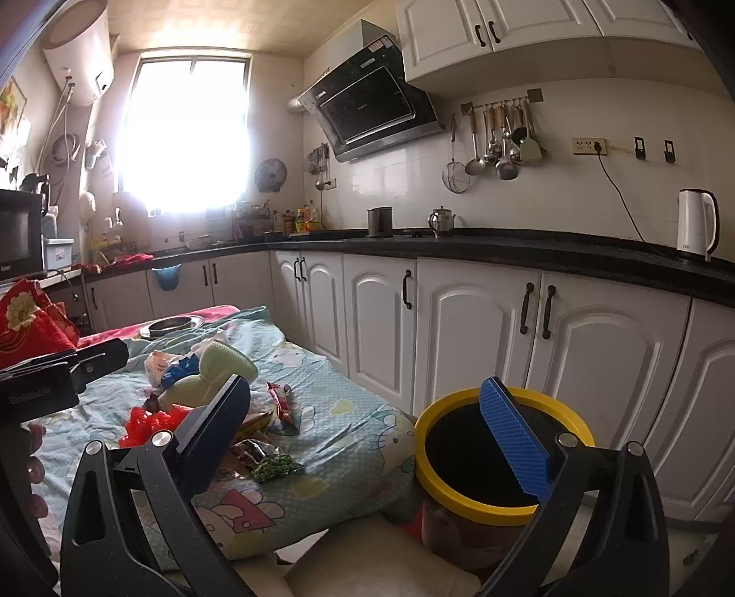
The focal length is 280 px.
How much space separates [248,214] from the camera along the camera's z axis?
210.1 centimetres

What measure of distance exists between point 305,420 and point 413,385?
2.369 feet

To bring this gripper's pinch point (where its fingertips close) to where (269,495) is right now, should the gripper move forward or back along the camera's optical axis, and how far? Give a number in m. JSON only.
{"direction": "forward", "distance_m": 0.074}

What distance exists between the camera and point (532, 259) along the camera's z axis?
1.856ft

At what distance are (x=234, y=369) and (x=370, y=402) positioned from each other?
0.186 metres

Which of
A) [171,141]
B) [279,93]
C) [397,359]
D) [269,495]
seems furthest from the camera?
[279,93]

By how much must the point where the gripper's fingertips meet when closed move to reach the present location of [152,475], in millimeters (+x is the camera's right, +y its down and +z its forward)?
(-57, 9, -82)

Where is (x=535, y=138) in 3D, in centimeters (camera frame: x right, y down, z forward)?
(71.7, -68.7, 88.4)

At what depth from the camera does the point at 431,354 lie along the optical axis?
0.890 m

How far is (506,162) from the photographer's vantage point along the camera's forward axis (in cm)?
103.9

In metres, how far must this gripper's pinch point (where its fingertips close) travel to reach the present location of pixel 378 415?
0.235

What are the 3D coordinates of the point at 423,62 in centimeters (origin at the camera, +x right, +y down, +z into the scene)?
(25.3, -104.7, 88.5)

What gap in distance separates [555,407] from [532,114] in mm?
1190

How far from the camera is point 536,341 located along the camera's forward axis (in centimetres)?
60.3

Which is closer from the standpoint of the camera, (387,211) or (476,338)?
(476,338)

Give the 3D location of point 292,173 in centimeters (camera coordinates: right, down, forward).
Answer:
(-65.7, -115.9, 230.6)

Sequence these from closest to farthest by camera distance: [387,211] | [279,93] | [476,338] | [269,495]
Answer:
[269,495]
[476,338]
[387,211]
[279,93]

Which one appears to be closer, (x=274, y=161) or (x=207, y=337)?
(x=207, y=337)

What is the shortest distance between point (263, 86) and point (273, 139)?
0.635 m

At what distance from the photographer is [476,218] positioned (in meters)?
1.249

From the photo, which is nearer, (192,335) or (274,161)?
(192,335)

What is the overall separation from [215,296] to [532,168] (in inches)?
72.93

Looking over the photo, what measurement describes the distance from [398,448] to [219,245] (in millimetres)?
1973

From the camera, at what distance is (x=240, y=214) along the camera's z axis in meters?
2.066

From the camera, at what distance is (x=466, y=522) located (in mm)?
238

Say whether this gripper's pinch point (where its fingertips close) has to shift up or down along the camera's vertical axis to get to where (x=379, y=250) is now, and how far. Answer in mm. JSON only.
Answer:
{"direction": "up", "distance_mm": 215}

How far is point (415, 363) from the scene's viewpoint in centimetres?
95.5
